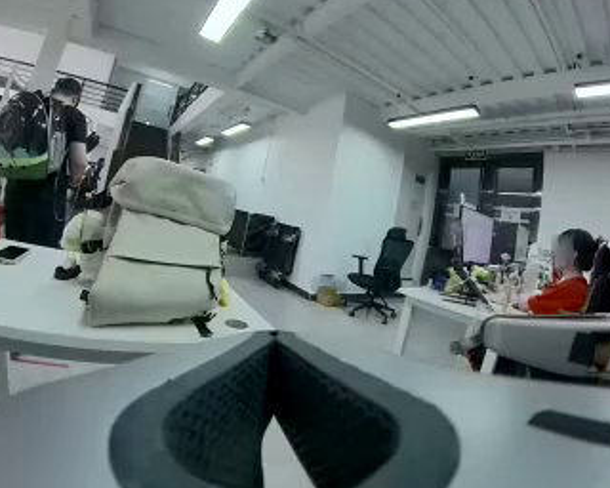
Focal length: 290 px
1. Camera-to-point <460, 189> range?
4.93 meters.
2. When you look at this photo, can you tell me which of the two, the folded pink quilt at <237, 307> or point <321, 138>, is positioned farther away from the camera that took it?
No folded pink quilt in view.
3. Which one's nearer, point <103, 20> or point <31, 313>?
Point <31, 313>.
